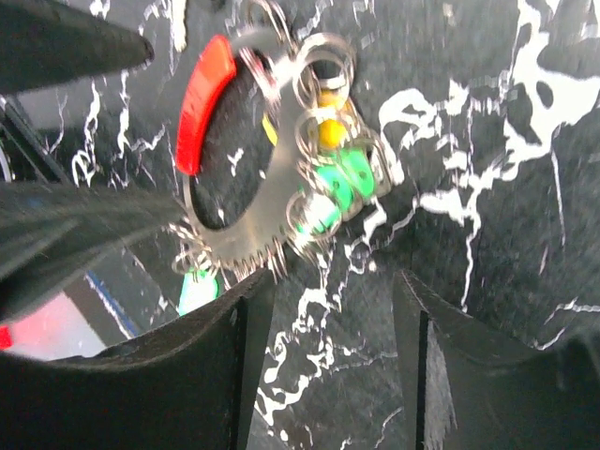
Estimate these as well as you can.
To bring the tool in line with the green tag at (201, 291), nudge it left.
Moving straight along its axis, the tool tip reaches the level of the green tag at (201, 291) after 5 centimeters.
